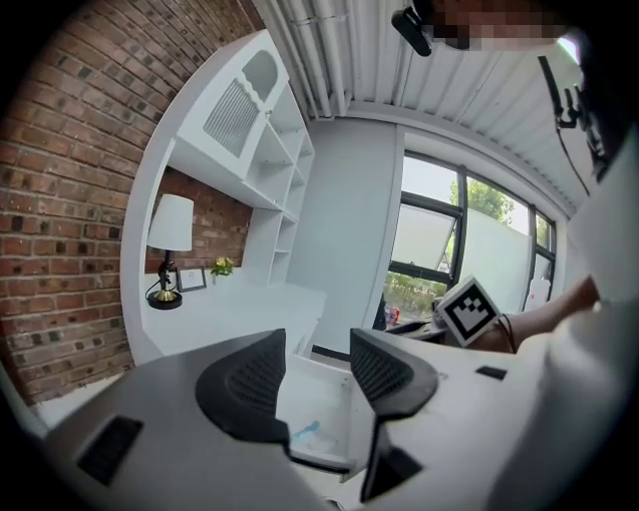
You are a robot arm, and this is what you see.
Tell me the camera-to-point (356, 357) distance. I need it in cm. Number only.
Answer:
8.8
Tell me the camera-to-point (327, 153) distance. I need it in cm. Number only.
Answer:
148.1
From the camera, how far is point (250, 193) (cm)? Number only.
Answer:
68.6
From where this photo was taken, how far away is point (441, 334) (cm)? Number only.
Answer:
16.3
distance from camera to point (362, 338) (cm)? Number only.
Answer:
8.3
